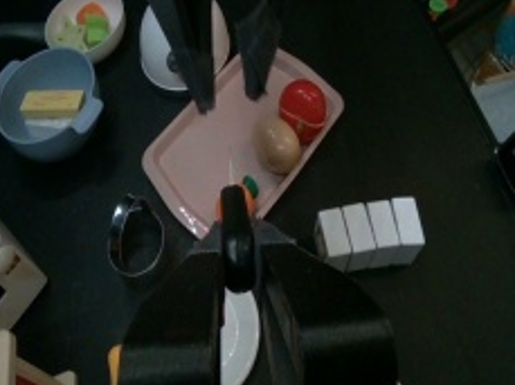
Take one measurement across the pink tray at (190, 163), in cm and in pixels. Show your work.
True size: about 22.9 cm
Opposite edges: (175, 213), (312, 70)
Size in pixels = sqrt((312 - 175)^2 + (213 - 70)^2) = 198 px
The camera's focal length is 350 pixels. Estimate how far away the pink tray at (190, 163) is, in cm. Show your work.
Distance from the camera = focal length * true size / size in pixels = 350 * 22.9 / 198 = 40.5 cm
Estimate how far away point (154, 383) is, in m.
0.07
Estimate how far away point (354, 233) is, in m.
0.33
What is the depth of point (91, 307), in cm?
35.6
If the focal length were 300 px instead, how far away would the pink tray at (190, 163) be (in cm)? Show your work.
Distance from the camera = focal length * true size / size in pixels = 300 * 22.9 / 198 = 34.7 cm
